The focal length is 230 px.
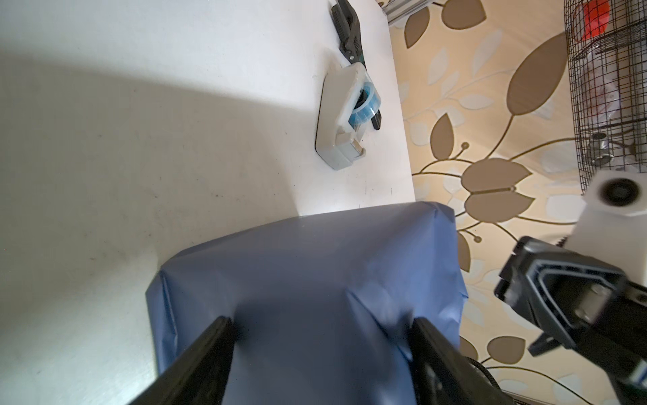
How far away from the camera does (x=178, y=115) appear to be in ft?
0.48

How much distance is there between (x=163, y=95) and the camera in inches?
5.53

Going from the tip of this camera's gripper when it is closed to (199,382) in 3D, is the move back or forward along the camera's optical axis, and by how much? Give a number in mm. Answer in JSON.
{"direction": "back", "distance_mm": 24}

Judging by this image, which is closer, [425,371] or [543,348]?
[425,371]

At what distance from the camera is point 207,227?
0.511ft

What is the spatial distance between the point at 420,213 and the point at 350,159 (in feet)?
0.48

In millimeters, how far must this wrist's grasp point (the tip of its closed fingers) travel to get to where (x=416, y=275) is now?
48

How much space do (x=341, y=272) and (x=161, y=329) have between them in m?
0.11

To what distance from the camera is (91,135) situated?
113 millimetres

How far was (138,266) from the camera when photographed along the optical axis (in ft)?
0.41

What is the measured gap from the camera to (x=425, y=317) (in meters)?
0.09

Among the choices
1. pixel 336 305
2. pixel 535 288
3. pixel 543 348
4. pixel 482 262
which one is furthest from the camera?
pixel 482 262

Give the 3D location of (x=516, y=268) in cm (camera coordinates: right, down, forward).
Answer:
(14.4, 4.6, 16.7)

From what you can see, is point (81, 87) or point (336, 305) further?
point (81, 87)

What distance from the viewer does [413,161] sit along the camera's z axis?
651 millimetres

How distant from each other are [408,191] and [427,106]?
0.768 ft

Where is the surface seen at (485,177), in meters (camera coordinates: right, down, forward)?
(0.409, -0.058, 0.566)

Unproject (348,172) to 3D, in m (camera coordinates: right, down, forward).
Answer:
(0.036, -0.039, 0.321)

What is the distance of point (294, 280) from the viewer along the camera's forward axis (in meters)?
0.09

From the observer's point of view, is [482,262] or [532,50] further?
[482,262]

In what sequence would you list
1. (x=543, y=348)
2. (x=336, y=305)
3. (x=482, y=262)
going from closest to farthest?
1. (x=336, y=305)
2. (x=543, y=348)
3. (x=482, y=262)

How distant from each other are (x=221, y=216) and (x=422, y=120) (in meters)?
0.61

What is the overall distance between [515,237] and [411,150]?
32.5 centimetres

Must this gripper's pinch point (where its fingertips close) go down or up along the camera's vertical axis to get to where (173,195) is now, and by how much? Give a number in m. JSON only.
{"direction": "up", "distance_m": 0.055}

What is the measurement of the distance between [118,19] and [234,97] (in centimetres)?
7.2

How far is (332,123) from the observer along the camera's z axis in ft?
0.85

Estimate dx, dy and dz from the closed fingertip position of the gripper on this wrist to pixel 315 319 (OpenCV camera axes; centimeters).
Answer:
(-0.2, -1.4, -1.8)
